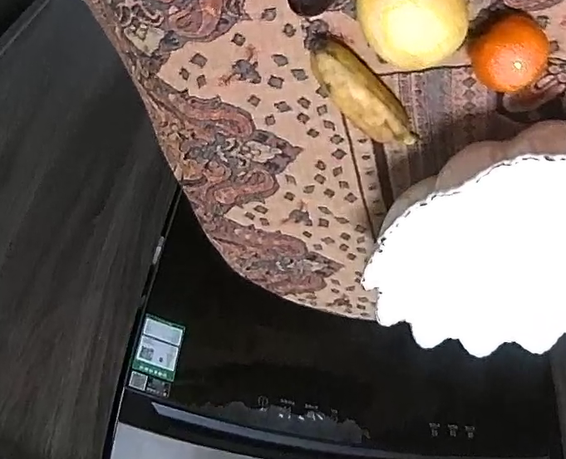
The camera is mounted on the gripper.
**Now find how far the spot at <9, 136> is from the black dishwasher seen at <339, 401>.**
0.505 meters

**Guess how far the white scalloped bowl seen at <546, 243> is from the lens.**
0.421 meters

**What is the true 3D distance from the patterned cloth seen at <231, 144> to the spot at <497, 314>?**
0.295 meters

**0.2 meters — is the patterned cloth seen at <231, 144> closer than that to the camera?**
No

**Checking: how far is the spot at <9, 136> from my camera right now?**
0.579 meters

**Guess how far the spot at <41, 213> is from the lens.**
0.552 meters

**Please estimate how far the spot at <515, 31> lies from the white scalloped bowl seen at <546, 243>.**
0.250 meters

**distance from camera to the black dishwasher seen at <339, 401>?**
0.575 meters

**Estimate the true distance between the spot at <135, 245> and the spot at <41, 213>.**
0.117 meters

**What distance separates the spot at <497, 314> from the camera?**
0.461 meters

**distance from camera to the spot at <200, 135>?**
0.370 meters

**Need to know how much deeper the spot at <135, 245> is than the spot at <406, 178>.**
0.204 meters

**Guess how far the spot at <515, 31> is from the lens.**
0.235 meters

